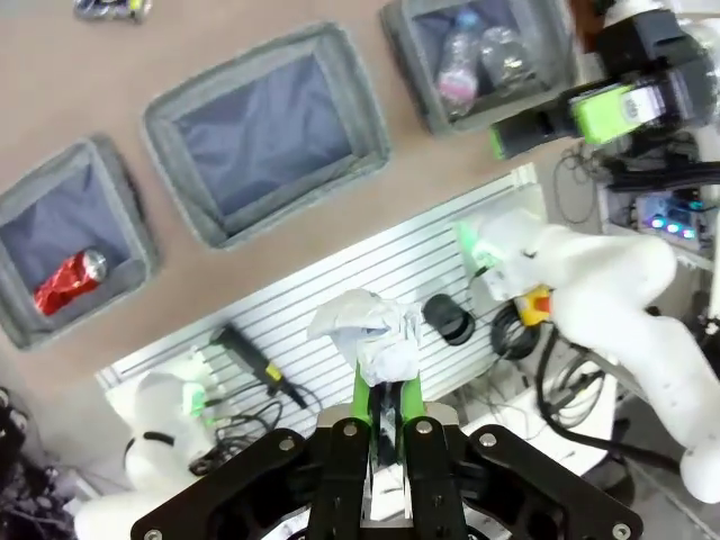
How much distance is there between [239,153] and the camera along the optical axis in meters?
0.54

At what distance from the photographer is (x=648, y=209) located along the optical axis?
6.501 ft

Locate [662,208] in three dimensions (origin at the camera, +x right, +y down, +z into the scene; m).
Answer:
(1.756, -0.397, 1.940)

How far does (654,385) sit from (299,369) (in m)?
0.68

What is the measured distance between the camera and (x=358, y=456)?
99 millimetres

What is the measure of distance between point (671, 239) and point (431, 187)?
2053 millimetres

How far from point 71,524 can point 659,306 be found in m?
4.14

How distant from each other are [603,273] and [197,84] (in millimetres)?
634

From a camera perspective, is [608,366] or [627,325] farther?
[608,366]

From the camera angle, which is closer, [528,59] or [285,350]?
[528,59]

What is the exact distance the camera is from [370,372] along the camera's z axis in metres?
0.12

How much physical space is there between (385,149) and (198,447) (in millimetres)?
668

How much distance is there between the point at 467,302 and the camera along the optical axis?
920mm

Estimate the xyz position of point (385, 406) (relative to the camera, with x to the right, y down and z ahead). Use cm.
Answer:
(0.7, 4.3, 12.8)

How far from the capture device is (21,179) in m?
0.39

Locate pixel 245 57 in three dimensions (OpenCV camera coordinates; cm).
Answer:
(-15.3, -28.0, 45.8)

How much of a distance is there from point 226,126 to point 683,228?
228.8 cm

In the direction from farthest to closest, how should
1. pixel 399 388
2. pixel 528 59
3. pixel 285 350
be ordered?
pixel 285 350
pixel 528 59
pixel 399 388

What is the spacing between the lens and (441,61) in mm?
559

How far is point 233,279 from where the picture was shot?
604mm

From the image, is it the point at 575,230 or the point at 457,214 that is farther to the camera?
the point at 575,230

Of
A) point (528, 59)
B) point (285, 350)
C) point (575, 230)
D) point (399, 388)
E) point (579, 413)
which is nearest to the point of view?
point (399, 388)

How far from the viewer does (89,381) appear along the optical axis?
1.43 metres
